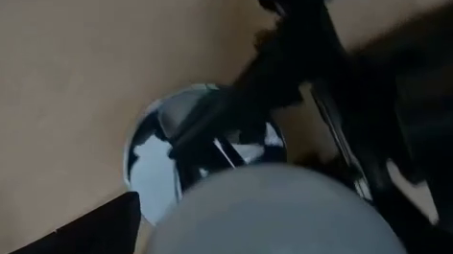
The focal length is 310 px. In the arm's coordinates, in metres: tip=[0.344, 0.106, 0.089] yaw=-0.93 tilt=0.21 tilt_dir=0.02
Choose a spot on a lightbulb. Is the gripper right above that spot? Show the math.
Lightbulb: at (283, 244)
Spot straight below the gripper: (237, 202)
Gap right in the picture ≈ -0.001 m
Gap up in the picture ≈ 0.009 m (measured parallel to the ground, though from here the point appears below the landing spot)
Picture right, in the arm's axes = (cos(yaw), sin(yaw)) = (cos(-0.93), sin(-0.93)) = (0.598, -0.802)
Picture up, in the arm's axes = (-sin(yaw), cos(yaw)) = (0.802, 0.598)
Move = gap right × picture right + gap up × picture up = -0.001 × (0.598, -0.802) + 0.009 × (0.802, 0.598) = (0.007, 0.006) m
Target = tip + move = (0.344, 0.106) + (0.007, 0.006) = (0.351, 0.112) m
Distance to move = √(0.007² + 0.006²) = 0.009 m
Lined up (within 0.02 m)? 0.009 < 0.02, so yes
